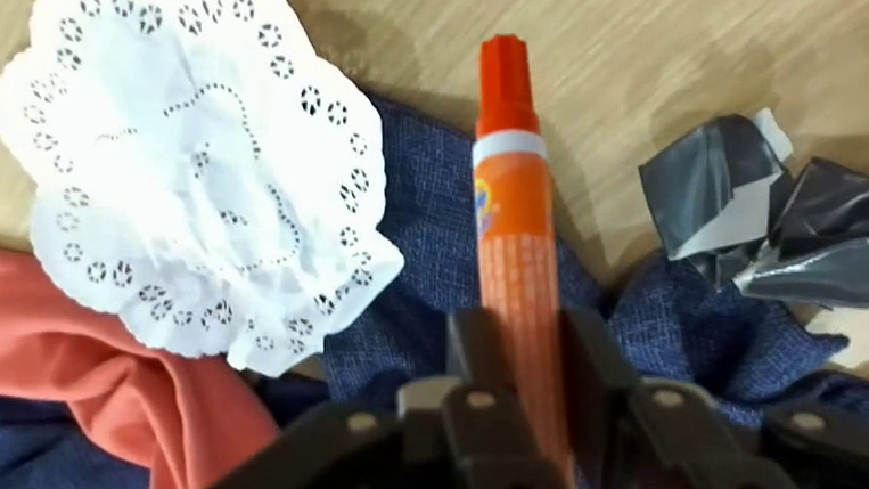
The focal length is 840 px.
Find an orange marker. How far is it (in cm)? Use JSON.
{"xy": [514, 231], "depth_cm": 16.8}
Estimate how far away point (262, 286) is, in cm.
44.4
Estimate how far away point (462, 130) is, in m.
0.398
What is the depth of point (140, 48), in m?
0.409
